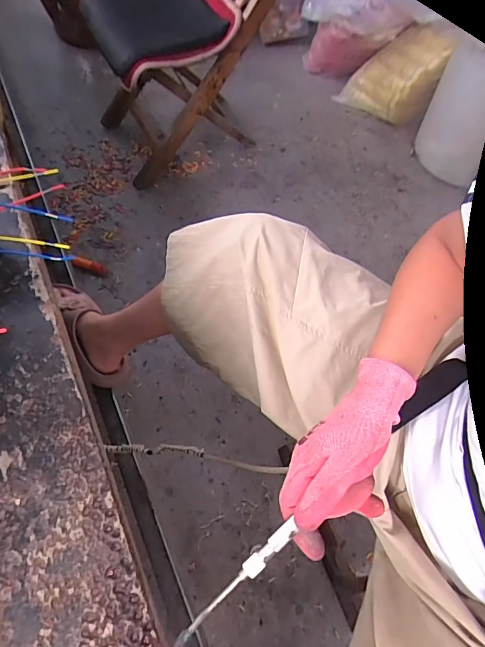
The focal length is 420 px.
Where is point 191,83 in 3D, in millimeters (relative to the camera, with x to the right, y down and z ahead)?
(-153, -719, 1249)

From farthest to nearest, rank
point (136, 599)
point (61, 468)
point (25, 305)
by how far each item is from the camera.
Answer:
point (25, 305), point (61, 468), point (136, 599)

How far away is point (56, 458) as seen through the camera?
375 mm

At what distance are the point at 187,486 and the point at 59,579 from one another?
573 millimetres

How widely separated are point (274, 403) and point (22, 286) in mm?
333

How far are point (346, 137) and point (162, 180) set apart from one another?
0.628m

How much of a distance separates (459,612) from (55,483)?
0.374 metres

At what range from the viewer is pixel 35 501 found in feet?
1.176

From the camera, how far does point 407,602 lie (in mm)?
416

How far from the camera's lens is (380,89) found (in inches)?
53.72

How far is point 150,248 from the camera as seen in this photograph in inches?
44.95

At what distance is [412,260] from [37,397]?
0.390 metres

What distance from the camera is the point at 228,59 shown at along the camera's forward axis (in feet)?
3.330

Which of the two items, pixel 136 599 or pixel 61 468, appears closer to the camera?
pixel 136 599

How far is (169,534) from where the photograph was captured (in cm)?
82.8

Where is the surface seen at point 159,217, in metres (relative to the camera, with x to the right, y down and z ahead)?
(-0.237, -0.302, 1.185)

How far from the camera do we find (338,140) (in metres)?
1.367

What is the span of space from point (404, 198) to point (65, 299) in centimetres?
102.5

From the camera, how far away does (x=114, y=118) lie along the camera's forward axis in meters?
1.276

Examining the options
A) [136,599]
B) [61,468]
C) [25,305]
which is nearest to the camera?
[136,599]

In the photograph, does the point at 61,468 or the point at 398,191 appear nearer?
the point at 61,468

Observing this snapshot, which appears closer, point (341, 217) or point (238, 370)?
point (238, 370)

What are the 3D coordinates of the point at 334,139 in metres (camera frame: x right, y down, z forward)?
(0.301, -0.602, 1.365)
